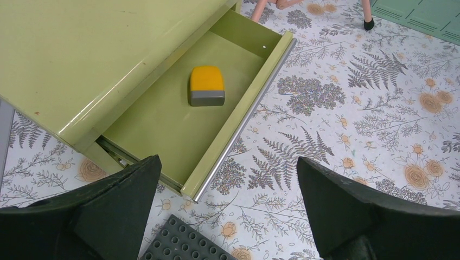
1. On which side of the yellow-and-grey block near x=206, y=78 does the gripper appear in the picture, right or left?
right
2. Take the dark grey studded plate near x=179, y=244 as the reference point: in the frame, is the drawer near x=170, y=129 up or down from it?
up
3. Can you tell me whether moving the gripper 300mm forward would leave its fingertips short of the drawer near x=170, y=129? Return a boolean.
false
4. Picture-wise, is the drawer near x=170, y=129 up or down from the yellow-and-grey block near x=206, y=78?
down
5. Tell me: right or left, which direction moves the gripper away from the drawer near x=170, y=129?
right
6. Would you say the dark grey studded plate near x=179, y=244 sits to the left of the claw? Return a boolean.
true
